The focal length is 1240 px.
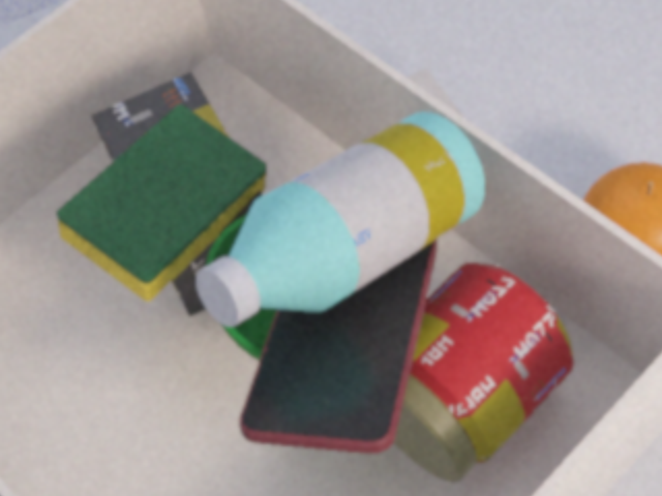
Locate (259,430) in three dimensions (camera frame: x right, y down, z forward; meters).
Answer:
(-0.033, 0.084, 0.574)

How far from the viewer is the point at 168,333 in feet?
2.458

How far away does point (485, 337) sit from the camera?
0.632 m

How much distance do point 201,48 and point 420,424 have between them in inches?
13.49

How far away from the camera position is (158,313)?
757mm

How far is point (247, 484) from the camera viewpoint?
27.33 inches

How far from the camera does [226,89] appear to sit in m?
0.842

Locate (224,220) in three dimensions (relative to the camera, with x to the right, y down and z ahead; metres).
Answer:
(-0.059, -0.015, 0.693)

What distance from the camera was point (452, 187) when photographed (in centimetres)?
62.3

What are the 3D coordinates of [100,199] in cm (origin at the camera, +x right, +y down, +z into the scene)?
(-12.4, -2.6, 67.7)

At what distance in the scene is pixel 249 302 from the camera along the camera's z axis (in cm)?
57.3

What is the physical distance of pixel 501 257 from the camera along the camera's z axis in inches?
29.06

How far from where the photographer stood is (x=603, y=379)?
70.3 cm
